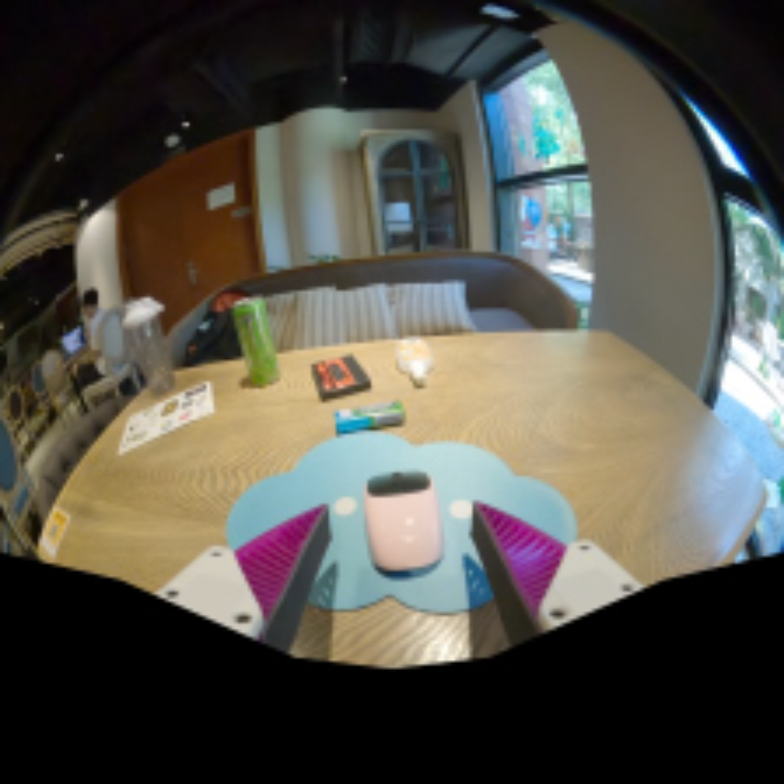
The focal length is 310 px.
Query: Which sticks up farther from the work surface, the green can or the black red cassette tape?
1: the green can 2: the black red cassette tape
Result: 1
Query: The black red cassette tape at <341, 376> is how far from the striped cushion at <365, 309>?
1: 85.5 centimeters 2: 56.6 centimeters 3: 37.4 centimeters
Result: 1
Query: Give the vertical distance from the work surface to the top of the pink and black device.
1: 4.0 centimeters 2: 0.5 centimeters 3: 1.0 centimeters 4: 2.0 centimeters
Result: 1
